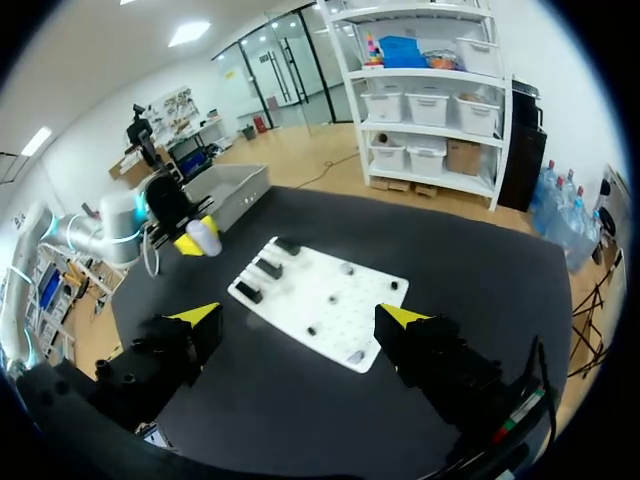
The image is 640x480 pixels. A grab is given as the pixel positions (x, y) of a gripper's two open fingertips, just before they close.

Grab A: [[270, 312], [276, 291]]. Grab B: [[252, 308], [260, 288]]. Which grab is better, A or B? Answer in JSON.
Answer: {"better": "B", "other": "misses"}

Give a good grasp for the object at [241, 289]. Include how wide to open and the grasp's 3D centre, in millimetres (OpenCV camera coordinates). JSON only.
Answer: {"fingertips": [[244, 303], [257, 286]], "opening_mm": 42, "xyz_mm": [-102, 113, 365]}

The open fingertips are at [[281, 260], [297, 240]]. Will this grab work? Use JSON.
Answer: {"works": true}

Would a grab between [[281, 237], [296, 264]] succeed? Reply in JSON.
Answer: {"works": true}

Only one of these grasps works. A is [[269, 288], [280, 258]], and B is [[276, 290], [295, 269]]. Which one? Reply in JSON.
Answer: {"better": "A", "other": "slips"}

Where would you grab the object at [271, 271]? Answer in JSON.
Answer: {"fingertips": [[264, 280], [277, 263]]}

